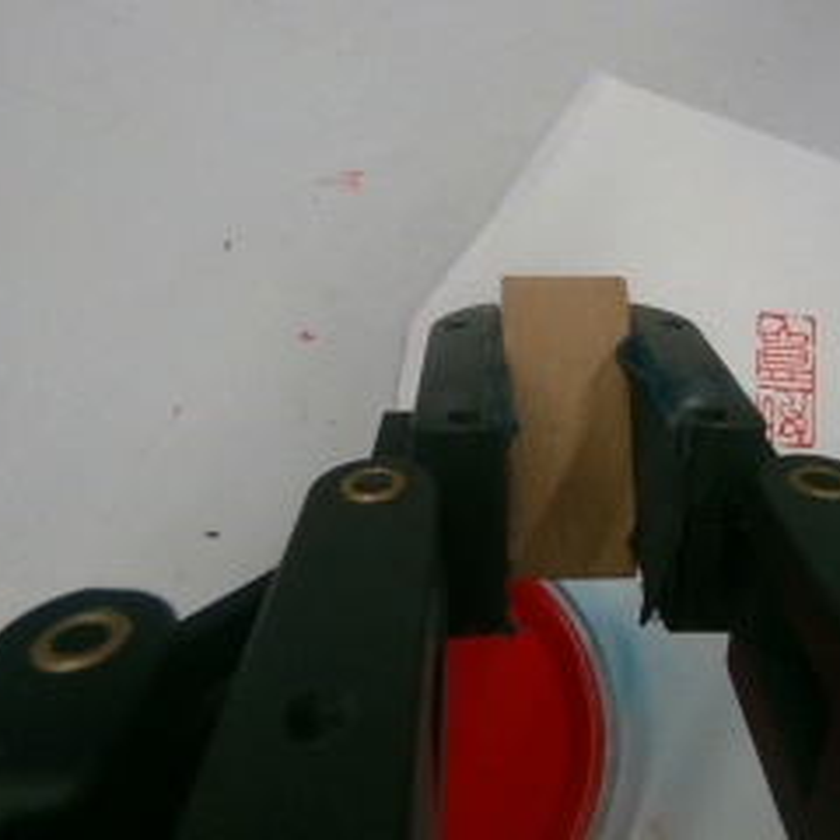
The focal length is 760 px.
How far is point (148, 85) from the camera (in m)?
0.202
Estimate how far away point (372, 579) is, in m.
0.064
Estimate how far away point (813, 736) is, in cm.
6.9
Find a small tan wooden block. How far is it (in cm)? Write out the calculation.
Pixel: (565, 313)
Opposite edges: (564, 276), (572, 574)
Apparent span = √((572 − 564)² + (574 − 276)²) = 298 px
Actual span ≈ 3.9 cm
Depth = focal length × actual span / apparent span = 760 × 3.9 / 298 = 9.9 cm
